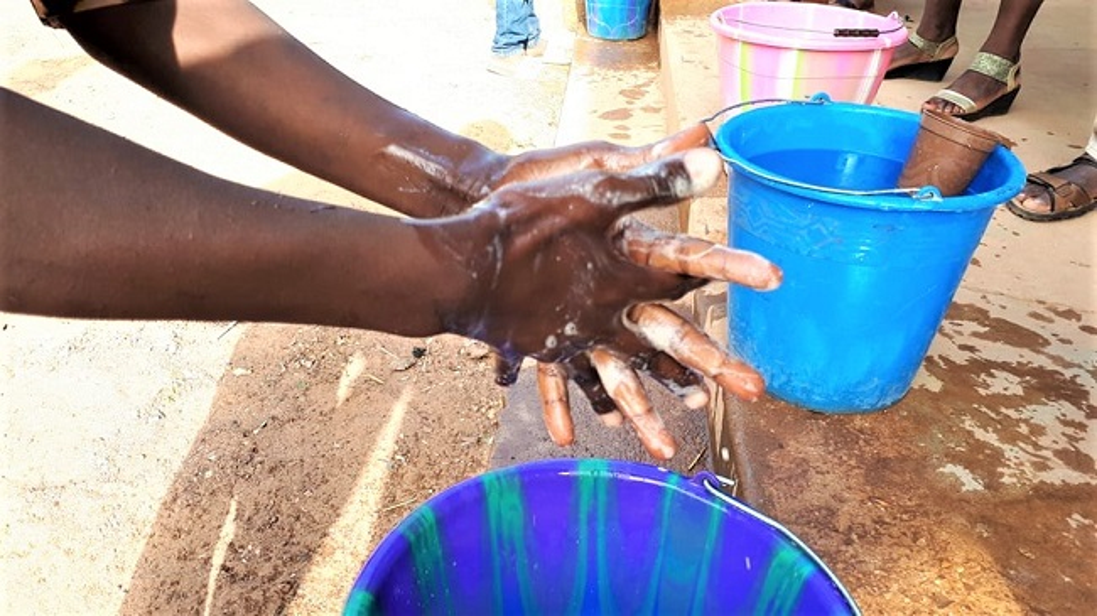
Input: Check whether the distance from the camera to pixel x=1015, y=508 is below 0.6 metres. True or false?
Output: False.
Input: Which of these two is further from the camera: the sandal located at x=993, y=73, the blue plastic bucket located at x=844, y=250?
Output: The sandal lies farther out.
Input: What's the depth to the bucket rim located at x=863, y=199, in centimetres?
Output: It's about 106 centimetres away.
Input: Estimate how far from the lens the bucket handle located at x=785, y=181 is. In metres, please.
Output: The depth is 1.09 metres.
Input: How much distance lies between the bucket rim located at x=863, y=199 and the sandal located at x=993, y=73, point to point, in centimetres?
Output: They're about 86 centimetres apart.
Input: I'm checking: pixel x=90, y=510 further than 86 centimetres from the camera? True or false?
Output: True.
